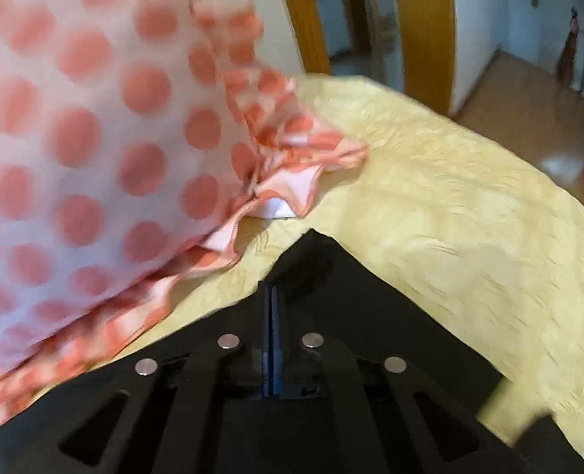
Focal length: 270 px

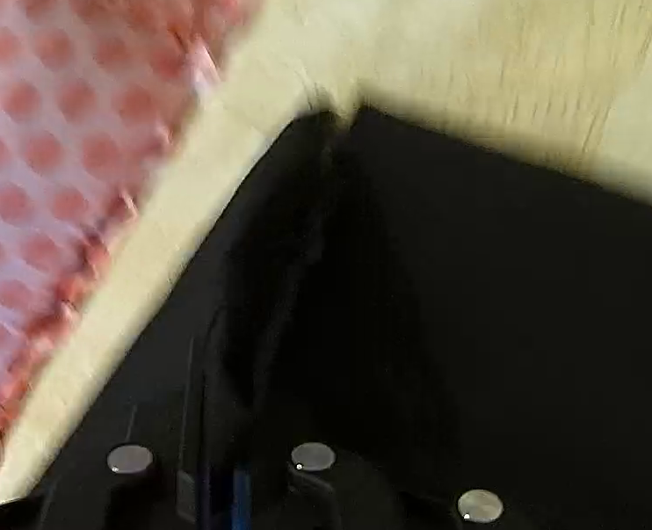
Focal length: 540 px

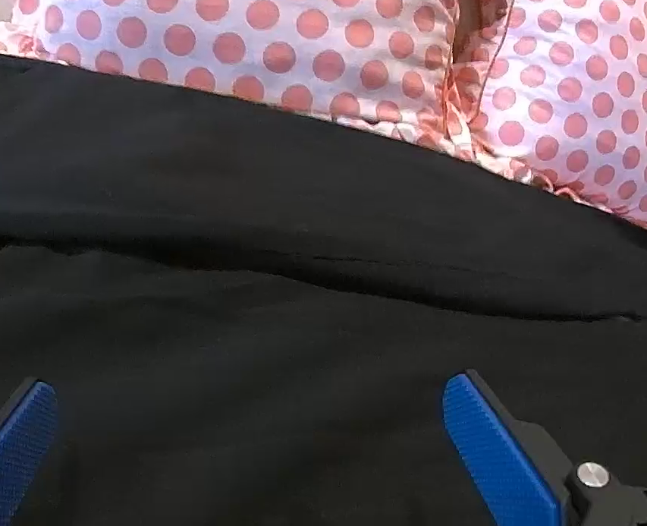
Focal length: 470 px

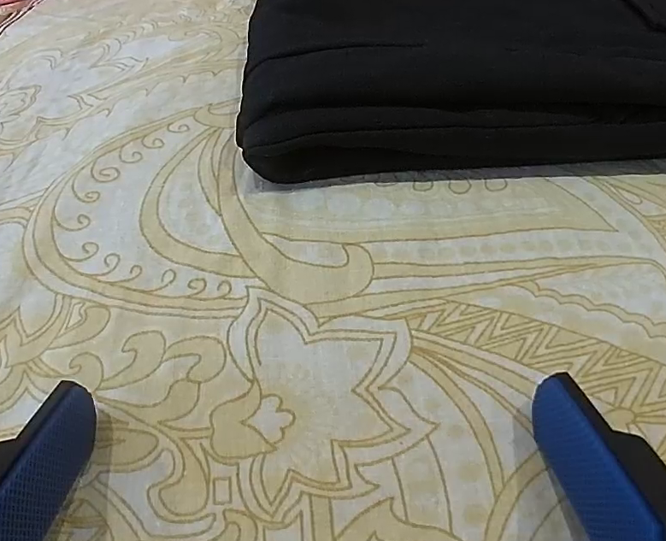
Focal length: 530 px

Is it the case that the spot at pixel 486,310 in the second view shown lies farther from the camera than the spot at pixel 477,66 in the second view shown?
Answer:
No
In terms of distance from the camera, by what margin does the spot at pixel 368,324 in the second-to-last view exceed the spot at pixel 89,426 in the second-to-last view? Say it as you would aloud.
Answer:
Nine centimetres
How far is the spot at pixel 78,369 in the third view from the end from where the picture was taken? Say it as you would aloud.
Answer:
Thirty-one centimetres
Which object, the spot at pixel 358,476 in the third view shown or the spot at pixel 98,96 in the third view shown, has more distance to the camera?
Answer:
The spot at pixel 98,96 in the third view shown
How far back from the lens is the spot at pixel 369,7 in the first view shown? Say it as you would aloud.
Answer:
Eighty-six centimetres
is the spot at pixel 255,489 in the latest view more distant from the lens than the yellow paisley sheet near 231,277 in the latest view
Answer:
No
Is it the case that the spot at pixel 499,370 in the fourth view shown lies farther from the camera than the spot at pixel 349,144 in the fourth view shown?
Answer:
No
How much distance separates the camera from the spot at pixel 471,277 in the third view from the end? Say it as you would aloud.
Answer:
Thirteen centimetres
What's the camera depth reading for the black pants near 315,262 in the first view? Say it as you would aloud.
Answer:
Thirteen centimetres
